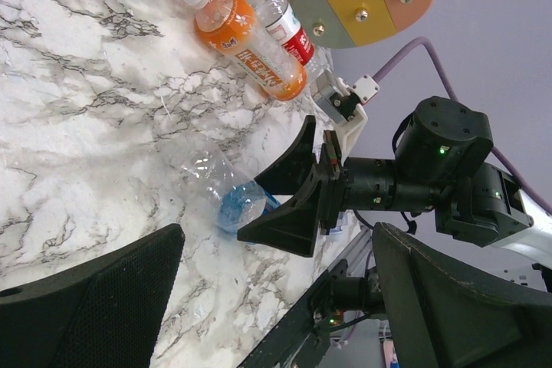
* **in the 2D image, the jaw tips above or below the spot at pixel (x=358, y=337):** above
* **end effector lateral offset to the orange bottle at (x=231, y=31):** 58 mm to the left
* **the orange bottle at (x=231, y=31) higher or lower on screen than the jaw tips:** higher
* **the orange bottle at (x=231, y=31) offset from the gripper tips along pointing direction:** 287 mm
